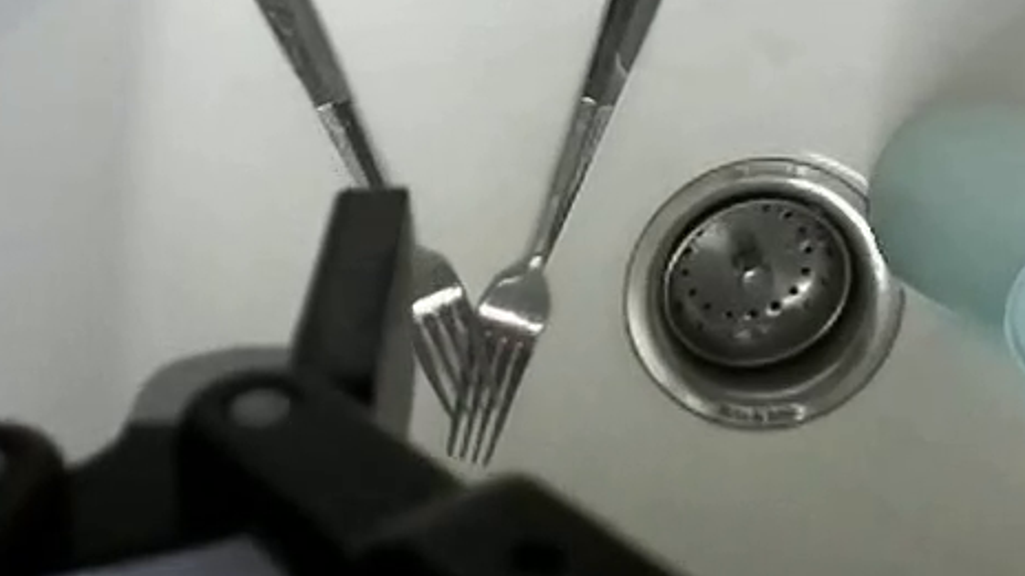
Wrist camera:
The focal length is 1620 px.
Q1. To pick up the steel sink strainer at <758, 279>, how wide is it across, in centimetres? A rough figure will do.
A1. around 11 cm

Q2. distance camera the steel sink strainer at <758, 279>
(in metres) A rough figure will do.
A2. around 0.68 m

